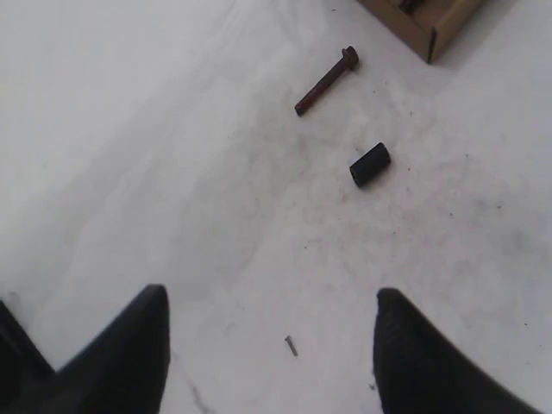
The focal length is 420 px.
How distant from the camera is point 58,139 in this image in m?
0.424

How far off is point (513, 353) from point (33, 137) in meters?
0.448

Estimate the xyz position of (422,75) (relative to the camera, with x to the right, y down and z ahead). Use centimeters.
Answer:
(10.8, -8.5, 33.3)

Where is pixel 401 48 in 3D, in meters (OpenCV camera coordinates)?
(0.095, -0.109, 0.343)

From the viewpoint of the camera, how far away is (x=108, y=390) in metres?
0.080

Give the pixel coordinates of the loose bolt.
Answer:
(327, 79)

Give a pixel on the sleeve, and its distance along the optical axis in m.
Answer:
(370, 164), 0.322 m

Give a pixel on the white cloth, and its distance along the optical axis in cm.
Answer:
(128, 128), 40.0 cm

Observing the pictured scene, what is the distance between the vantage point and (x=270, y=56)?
0.368 m

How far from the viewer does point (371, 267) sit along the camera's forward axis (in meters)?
0.311

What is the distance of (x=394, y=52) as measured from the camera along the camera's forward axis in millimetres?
343

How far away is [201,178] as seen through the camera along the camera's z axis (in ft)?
1.188

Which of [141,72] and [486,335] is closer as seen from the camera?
[486,335]

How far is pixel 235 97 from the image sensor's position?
370mm

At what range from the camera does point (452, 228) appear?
0.305 m

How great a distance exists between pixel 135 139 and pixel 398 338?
0.340 m

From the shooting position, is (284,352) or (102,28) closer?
(284,352)

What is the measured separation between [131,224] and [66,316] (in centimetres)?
9.6

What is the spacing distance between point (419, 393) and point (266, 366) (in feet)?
0.797
